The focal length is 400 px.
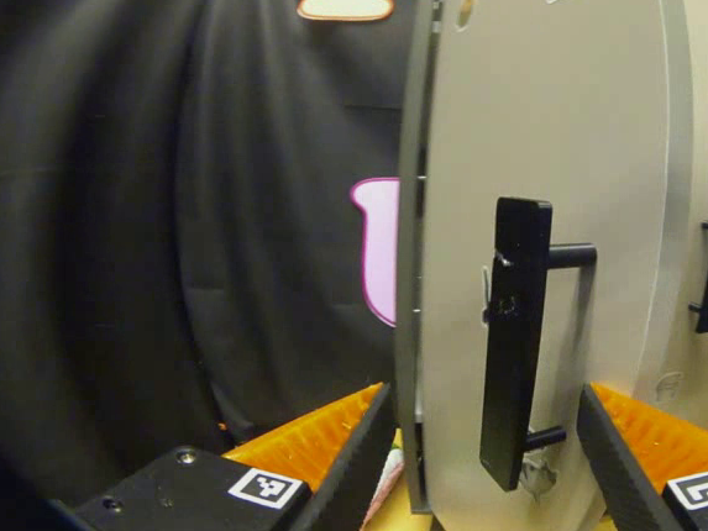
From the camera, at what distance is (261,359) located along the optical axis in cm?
74.5

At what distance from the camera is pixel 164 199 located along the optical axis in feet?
2.071

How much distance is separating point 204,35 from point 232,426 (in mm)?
845

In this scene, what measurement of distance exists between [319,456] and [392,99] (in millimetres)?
627

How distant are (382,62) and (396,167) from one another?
0.208 meters

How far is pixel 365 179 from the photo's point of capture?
645 mm

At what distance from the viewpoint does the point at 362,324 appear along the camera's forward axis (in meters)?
0.718

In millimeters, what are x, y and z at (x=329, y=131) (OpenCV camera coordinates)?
(-52, -248, 629)

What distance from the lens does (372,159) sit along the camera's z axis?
2.084 ft

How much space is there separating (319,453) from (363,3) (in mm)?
730

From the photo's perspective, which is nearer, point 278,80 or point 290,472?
point 290,472

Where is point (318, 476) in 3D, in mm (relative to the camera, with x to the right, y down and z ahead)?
(-14, 61, 89)

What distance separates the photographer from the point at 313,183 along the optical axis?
2.151 feet

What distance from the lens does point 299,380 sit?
76.8 centimetres

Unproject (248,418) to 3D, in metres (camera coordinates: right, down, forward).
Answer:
(-0.249, 0.364, 0.776)

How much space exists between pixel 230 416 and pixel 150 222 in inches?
17.86

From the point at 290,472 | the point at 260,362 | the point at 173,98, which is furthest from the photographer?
the point at 260,362

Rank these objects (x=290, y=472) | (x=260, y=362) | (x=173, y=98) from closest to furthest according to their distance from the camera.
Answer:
(x=290, y=472) < (x=173, y=98) < (x=260, y=362)

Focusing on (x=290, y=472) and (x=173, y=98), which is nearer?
(x=290, y=472)

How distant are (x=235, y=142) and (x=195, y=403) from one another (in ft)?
1.785

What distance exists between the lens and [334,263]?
69.0 cm

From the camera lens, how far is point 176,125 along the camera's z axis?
2.010ft
